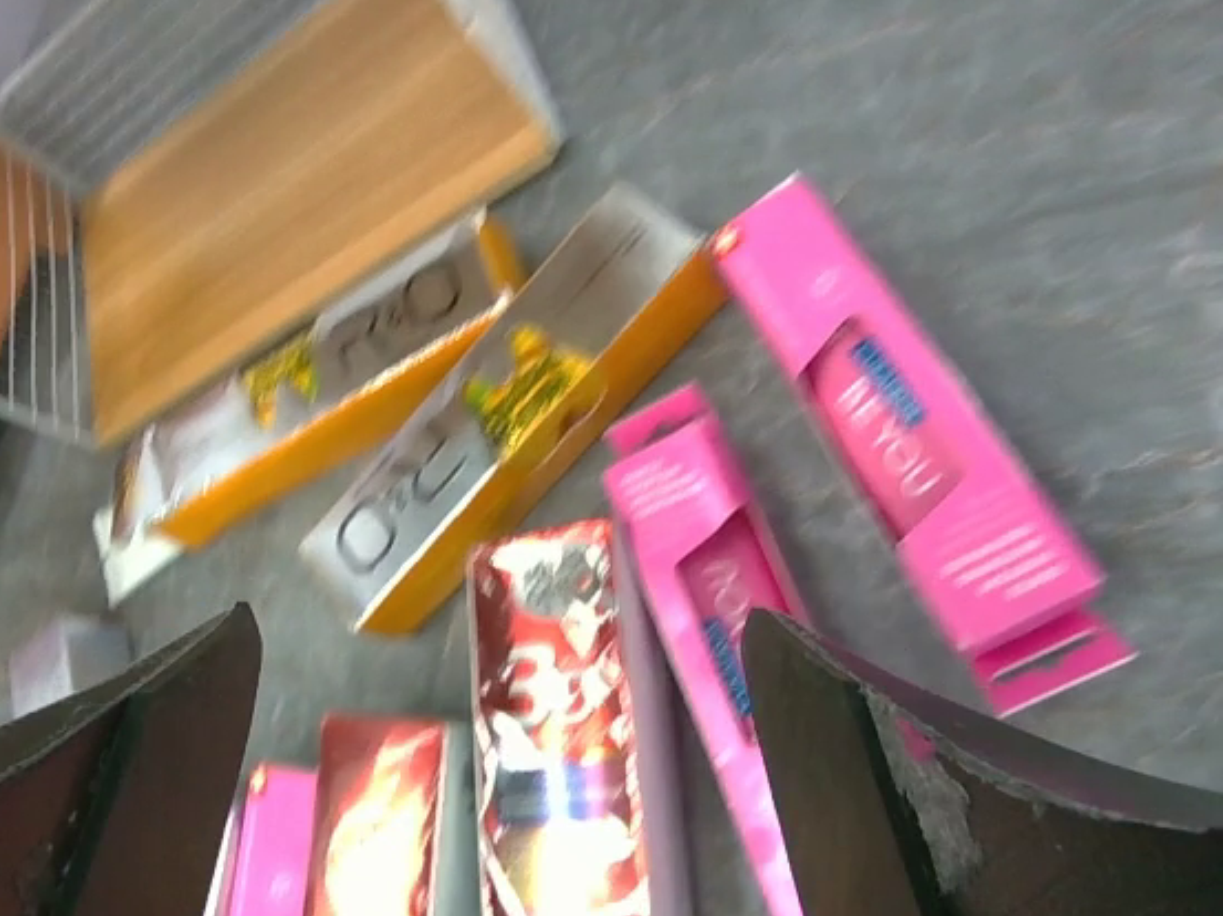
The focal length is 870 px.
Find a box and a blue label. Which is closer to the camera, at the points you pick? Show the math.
Box: pixel (1005, 576), depth ~ 23.2 cm
Blue label: pixel (876, 366), depth ~ 26.4 cm
Depths: 23.2 < 26.4
Answer: box
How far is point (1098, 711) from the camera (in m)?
0.240
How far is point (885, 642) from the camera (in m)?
0.271
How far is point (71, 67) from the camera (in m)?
0.517
